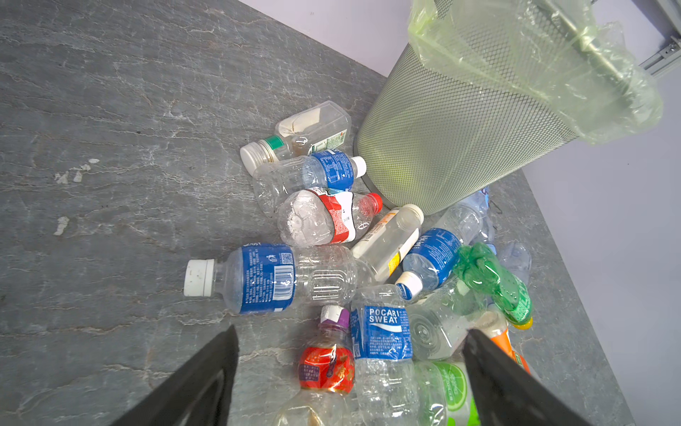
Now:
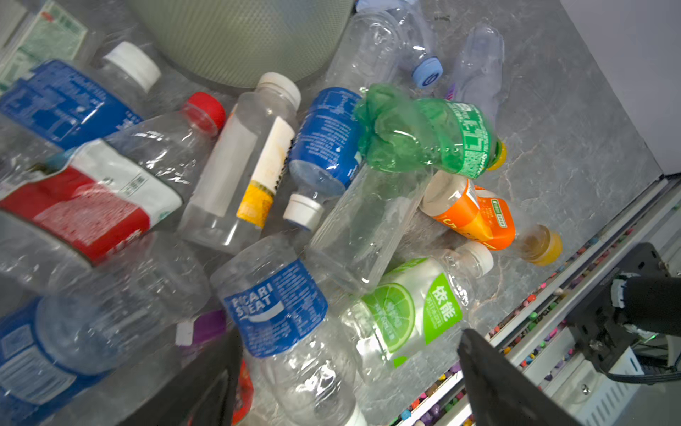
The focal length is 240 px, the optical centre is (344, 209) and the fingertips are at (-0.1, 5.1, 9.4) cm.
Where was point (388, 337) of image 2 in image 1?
[449, 397]
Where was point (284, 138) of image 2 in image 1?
[414, 240]
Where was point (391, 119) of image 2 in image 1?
[488, 262]
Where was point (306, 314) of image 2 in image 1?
[408, 345]
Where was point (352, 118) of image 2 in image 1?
[454, 251]
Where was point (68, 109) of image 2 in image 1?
[340, 173]
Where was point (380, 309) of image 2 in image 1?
[446, 374]
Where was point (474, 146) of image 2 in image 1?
[523, 301]
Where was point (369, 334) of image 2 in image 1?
[438, 386]
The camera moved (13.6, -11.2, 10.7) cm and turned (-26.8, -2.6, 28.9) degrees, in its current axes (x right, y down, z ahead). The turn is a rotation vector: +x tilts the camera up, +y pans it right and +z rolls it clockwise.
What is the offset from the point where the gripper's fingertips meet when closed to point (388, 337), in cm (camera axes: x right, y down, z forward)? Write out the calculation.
In image 1: (449, 397)
Lens distortion: small
With the camera's turn undone = (449, 397) rotated by (26.8, 2.6, -28.9) degrees = (486, 201)
Disparity in y = 201 - 337 = -136 px
Pixels from centre = 201 - 209 = -8 px
Depth = (focal length · move down - pixels from centre · move ahead) / disparity = (240 · (-11.2) - (-8) · 10.7) / (-136) = (-2688 - (-85.6)) / (-136) = -2602.4 / (-136) = 19.1 cm
Right of the camera ≈ 3.5 cm
Down from the camera ≈ 9.5 cm
From the fingertips = (right, down, depth) - fingertips = (3.5, 9.5, 19.1) - (-0.1, 5.1, 9.4) = (3.6, 4.4, 9.7) cm
Between the fingers? no
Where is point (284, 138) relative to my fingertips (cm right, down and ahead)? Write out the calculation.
In image 1: (414, 240)
Lens distortion: small
With the camera's turn undone = (414, 240) rotated by (26.8, 2.6, -28.9) degrees = (409, 83)
Disparity in x = 409 - 284 = 125 px
Pixels from centre = 409 - 344 = 65 px
Depth = (focal length · move right - pixels from centre · move ahead) / disparity = (240 · 13.6 - 65 · 10.7) / 125 = (3264 - 695.5) / 125 = 2568.5 / 125 = 20.5 cm
Right of the camera ≈ -5.1 cm
Down from the camera ≈ -5.7 cm
From the fingertips = (right, down, depth) - fingertips = (-5.1, -5.7, 20.5) - (-0.1, 5.1, 9.4) = (-5.0, -10.8, 11.1) cm
Between the fingers? no
